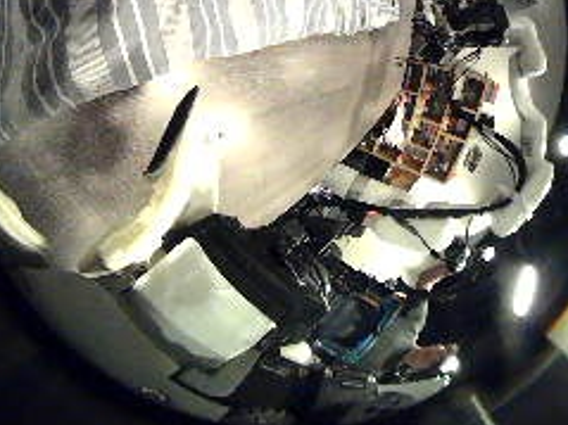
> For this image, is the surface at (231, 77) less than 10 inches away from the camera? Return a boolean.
True
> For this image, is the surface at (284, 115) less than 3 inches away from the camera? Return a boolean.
False
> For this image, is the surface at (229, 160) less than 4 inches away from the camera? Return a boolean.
False
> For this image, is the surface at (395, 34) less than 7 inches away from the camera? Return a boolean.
False
